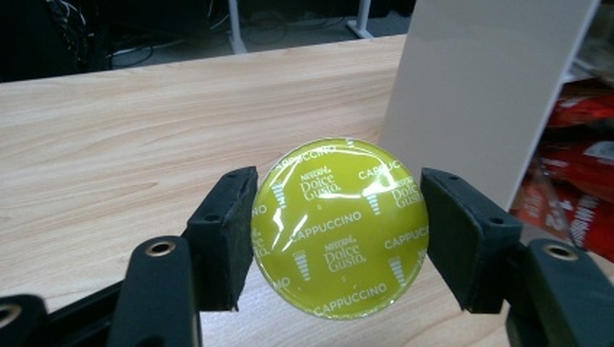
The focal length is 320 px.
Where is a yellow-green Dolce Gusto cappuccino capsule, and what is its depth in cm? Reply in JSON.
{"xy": [341, 226], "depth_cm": 8.2}
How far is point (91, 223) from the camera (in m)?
0.21
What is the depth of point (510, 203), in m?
0.15
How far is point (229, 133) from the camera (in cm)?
27.6
